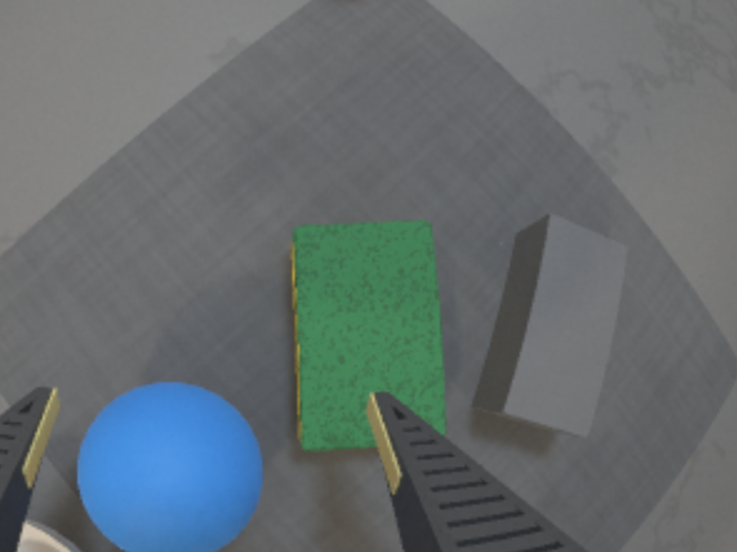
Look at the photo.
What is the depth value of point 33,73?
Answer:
approximately 21.8 centimetres
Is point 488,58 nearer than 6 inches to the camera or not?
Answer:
no
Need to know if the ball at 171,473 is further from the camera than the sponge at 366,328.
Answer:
no
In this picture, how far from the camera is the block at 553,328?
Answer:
approximately 20.4 centimetres
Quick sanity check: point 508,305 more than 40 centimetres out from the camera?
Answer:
no
